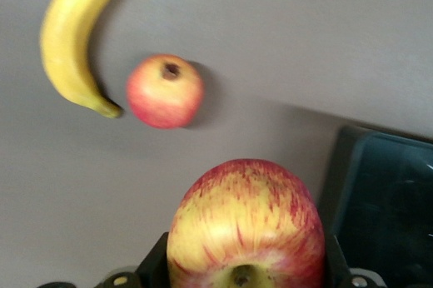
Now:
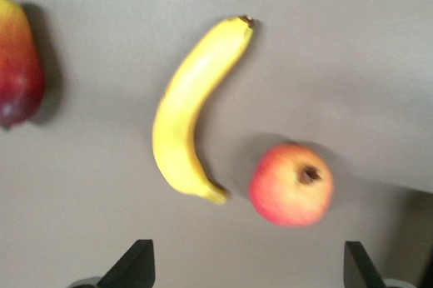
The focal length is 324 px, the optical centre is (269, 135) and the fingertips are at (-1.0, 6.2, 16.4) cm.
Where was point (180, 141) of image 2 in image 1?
[66, 49]
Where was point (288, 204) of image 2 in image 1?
[153, 98]
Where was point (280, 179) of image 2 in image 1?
[146, 75]
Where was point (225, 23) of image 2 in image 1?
out of view
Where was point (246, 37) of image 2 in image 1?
out of view
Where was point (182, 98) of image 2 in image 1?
[66, 7]
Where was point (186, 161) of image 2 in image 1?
[72, 69]
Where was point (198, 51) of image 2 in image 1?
out of view
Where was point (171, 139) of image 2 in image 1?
[57, 46]
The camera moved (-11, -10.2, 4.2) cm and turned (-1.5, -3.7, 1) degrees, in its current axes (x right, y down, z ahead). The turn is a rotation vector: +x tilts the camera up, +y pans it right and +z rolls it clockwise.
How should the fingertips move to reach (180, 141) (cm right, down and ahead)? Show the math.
Same point in image 1: (66, 49)
Lens distortion: small
With the camera's turn undone = (66, 49) rotated by (1.5, 3.7, -1) degrees = (91, 47)
Shift in y = 47 − 141 = -94 px
Pixels from centre = 47 − 135 = -88 px
Depth = (focal length × move down − pixels from centre × move ahead) ÷ shift = (324 × (-10.2) − (-88) × 4.2) ÷ (-94) = (-3304.8 − (-369.6)) ÷ (-94) = -2935.2 ÷ (-94) = 31.2 cm
Right of the camera = (x − centre x) × depth ÷ focal length = (180 − 269) × 31.2 ÷ 324 = -8.6 cm
Down from the camera = (y − centre y) × depth ÷ focal length = (141 − 135) × 31.2 ÷ 324 = 0.6 cm
From the fingertips = (right, down, depth) − fingertips = (-8.6, 0.6, 31.2) − (-1.0, 6.2, 16.4) = (-7.6, -5.6, 14.8) cm
Between the fingers? no
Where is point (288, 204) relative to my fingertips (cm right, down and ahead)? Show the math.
Same point in image 1: (153, 98)
Lens distortion: small
With the camera's turn undone = (153, 98) rotated by (1.5, 3.7, -1) degrees = (175, 92)
Shift in x = 175 − 288 = -113 px
Pixels from centre = 175 − 269 = -94 px
Depth = (focal length × move right − pixels from centre × move ahead) ÷ shift = (324 × (-11) − (-94) × 4.2) ÷ (-113) = (-3564 − (-394.8)) ÷ (-113) = -3169.2 ÷ (-113) = 28.0 cm
Right of the camera = (x − centre x) × depth ÷ focal length = (288 − 269) × 28.0 ÷ 324 = 1.6 cm
Down from the camera = (y − centre y) × depth ÷ focal length = (204 − 135) × 28.0 ÷ 324 = 6.0 cm
From the fingertips = (right, down, depth) − fingertips = (1.6, 6.0, 28.0) − (-1.0, 6.2, 16.4) = (2.6, -0.2, 11.6) cm
Between the fingers? no
